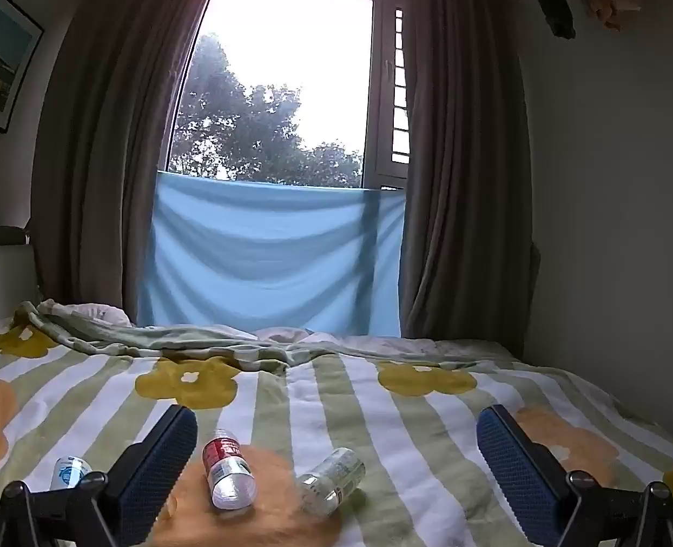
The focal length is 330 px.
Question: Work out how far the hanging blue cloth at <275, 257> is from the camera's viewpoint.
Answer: Roughly 129.2 cm from the viewpoint.

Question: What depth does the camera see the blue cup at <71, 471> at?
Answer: Somewhere near 25.3 cm.

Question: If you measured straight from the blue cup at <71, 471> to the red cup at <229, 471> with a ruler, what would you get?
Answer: Roughly 21.5 cm in a straight line.

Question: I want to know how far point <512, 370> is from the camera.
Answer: About 78.1 cm from the camera.

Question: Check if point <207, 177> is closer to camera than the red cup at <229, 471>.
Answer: Nope.

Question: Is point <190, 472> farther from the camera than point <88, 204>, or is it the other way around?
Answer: It's point <88, 204>.

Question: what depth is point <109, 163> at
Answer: It's 94.0 cm away.

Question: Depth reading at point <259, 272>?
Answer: It's roughly 128.3 cm from the lens.

